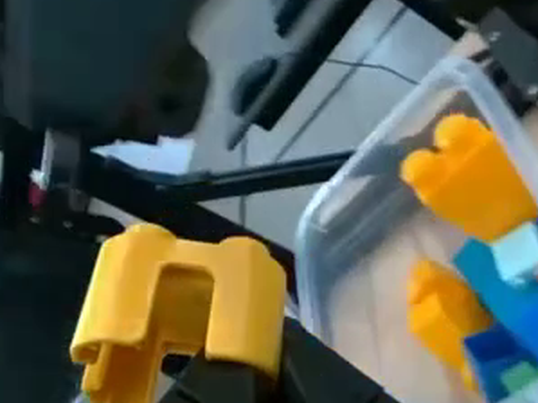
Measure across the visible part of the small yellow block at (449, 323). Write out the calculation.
True span ~ 5.4 cm
Endpoints: (426, 347), (476, 297)
Apparent span = sqrt((476 - 426)**2 + (347 - 297)**2) = 71 px
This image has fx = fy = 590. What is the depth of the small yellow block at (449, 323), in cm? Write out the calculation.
Depth = focal length * true span / apparent span = 590 * 5.4 / 71 = 44.9 cm
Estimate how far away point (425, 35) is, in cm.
236.0
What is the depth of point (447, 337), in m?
0.42
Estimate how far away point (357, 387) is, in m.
0.08
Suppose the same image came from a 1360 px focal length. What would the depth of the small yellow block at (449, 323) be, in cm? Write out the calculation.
Depth = focal length * true span / apparent span = 1360 * 5.4 / 71 = 103.4 cm
